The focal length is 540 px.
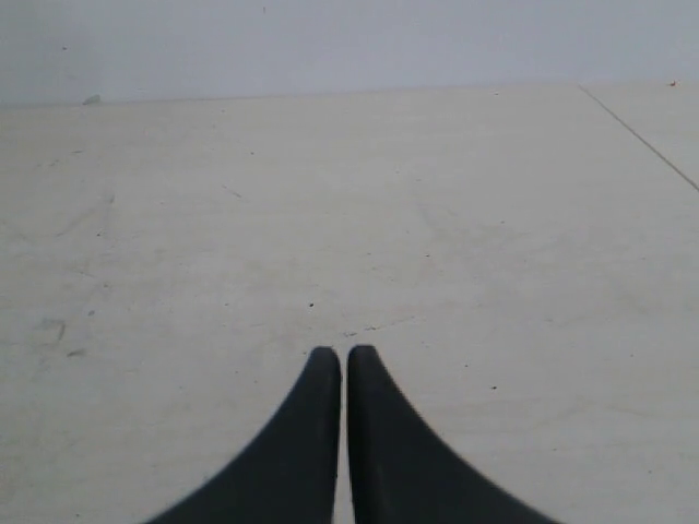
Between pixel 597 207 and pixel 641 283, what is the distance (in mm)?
96

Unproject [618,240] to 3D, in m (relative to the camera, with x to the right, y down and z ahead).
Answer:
(0.211, 0.001, 0.423)

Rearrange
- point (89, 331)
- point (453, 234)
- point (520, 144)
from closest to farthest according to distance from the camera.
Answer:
point (89, 331), point (453, 234), point (520, 144)

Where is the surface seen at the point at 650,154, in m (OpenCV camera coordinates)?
(0.298, -0.084, 0.536)

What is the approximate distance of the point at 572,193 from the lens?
479 millimetres

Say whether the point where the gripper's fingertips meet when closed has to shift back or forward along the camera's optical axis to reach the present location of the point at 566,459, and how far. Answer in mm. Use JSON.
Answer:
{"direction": "forward", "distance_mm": 156}

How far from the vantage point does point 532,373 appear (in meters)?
0.320

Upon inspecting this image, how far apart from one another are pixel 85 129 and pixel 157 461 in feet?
1.428

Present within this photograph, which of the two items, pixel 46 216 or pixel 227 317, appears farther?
pixel 46 216

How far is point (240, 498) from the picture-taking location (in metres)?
0.065

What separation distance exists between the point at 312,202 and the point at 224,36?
26.4cm

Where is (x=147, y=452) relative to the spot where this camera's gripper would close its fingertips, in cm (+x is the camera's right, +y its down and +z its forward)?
(-10.3, 7.8, 16.1)

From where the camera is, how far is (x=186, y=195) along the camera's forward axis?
48.1cm

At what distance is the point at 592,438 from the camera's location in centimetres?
28.6

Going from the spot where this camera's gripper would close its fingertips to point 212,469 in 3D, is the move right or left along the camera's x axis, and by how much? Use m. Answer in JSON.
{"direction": "left", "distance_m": 0.068}

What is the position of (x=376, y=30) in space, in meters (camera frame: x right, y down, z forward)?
(0.032, -0.241, 0.621)

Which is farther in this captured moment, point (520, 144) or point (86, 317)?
point (520, 144)

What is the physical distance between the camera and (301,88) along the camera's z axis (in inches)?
25.91

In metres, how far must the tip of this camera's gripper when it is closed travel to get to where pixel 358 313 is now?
0.241

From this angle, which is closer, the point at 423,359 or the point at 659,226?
the point at 423,359

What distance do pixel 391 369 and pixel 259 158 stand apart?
0.948 feet

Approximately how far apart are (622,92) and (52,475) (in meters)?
0.691

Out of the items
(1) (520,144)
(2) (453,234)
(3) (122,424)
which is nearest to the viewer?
(3) (122,424)

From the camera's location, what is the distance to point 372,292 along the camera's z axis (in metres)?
0.377

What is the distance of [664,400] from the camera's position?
0.304 m

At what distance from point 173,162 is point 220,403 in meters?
0.299

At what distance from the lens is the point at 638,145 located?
0.551m
